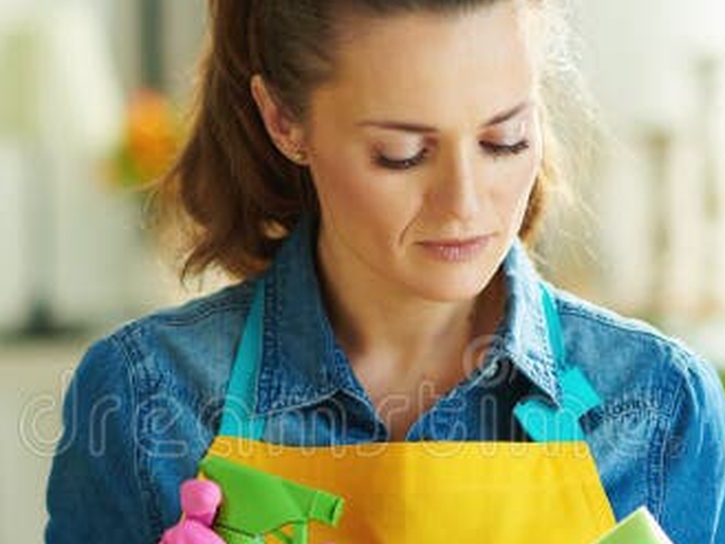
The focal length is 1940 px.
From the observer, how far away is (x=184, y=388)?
117 centimetres

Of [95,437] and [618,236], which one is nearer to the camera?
[95,437]

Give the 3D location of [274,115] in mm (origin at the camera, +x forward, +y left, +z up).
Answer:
(1174, 53, 94)

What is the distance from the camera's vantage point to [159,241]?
1.43 metres

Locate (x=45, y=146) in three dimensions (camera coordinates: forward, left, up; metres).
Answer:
(2.98, 0.48, 0.19)

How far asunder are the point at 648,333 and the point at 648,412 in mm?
52

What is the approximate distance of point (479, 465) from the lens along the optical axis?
3.72 ft

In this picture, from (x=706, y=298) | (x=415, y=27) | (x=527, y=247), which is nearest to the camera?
(x=415, y=27)

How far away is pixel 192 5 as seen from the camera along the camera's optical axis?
330 centimetres

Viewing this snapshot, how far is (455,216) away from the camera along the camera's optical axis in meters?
1.09

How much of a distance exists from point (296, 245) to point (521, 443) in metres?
0.20

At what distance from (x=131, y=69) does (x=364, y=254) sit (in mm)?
2269

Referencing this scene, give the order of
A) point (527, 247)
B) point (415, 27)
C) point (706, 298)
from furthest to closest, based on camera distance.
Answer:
point (706, 298) → point (527, 247) → point (415, 27)

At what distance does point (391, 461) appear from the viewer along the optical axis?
1.13 meters

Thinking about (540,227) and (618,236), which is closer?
(540,227)

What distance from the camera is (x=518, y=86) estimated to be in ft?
3.59

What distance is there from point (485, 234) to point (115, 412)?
0.81ft

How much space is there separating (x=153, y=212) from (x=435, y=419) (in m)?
0.28

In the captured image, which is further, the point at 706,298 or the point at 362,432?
the point at 706,298

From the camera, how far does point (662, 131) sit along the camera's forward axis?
3136 mm

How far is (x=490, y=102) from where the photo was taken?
1.08 m

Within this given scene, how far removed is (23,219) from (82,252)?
12 cm

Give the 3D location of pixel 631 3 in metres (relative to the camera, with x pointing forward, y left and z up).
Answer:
(3.29, -0.45, 0.45)
